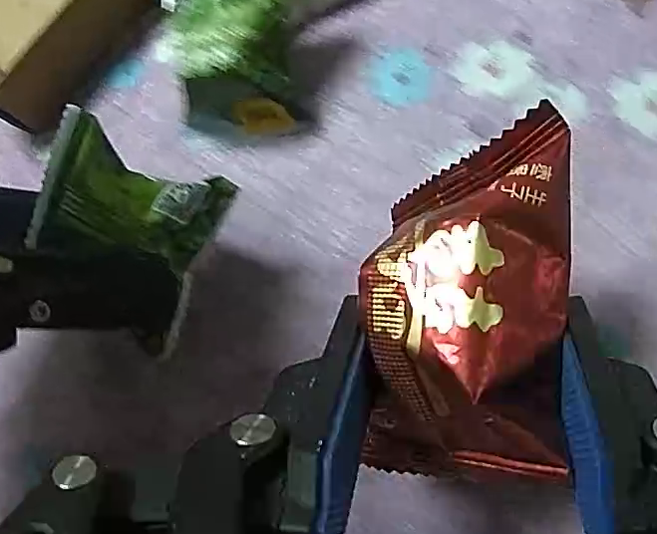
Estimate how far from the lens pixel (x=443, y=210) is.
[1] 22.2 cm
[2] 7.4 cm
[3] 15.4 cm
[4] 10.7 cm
4
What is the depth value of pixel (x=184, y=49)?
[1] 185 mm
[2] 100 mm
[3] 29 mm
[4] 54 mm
1
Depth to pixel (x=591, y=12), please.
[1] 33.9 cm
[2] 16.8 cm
2
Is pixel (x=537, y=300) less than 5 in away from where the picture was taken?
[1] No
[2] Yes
2
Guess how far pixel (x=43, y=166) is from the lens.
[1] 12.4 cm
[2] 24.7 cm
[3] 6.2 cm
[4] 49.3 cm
2
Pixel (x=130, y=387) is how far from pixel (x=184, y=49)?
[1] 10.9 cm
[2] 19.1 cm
1
